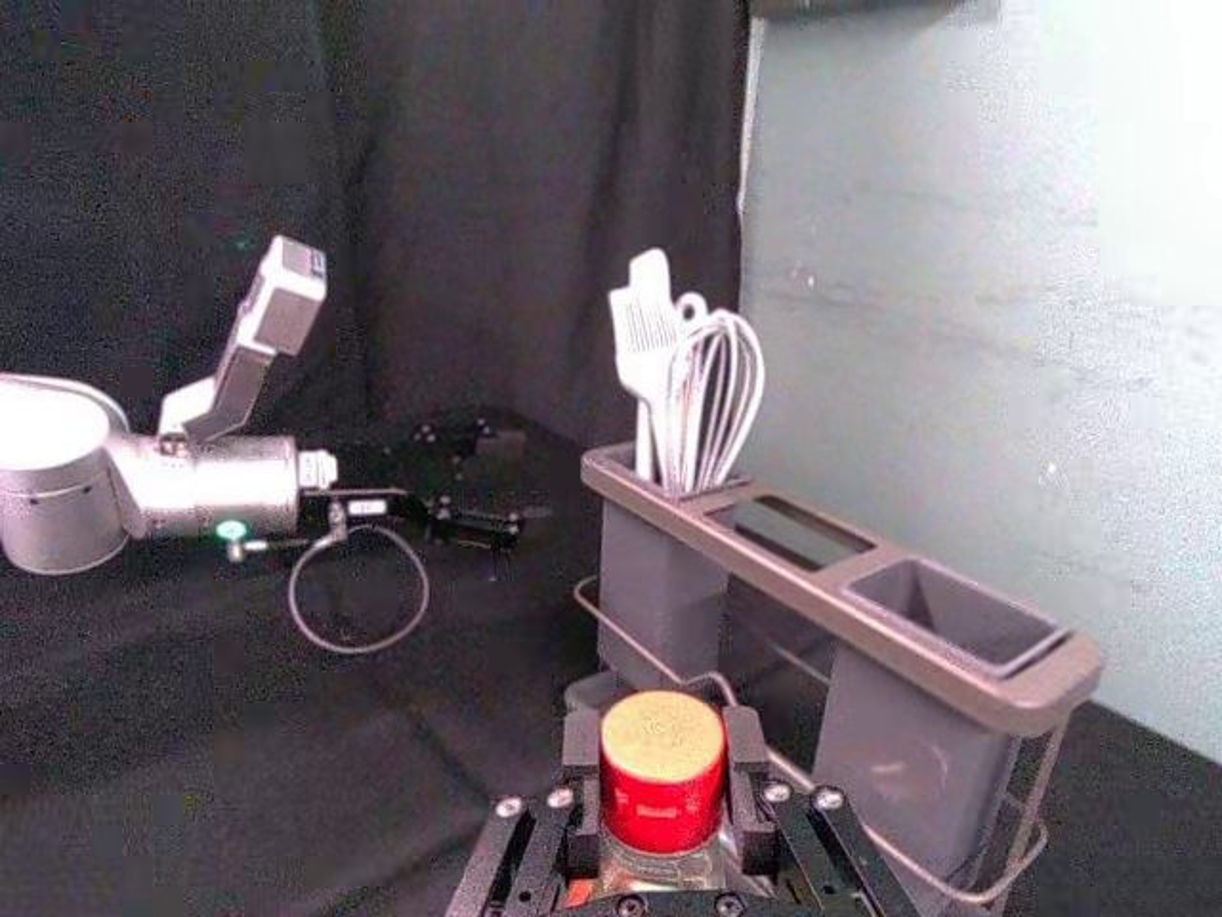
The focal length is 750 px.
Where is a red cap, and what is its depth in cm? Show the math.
Location: (663, 736)
Endpoints: (663, 692), (663, 853)
Size in pixels = 853 − 692 = 161 px
True size ≈ 2.6 cm
Distance from the camera = focal length × true size / size in pixels = 750 × 2.6 / 161 = 12.1 cm
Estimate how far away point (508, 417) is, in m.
0.97
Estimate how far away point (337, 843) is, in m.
0.35
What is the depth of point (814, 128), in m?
0.87
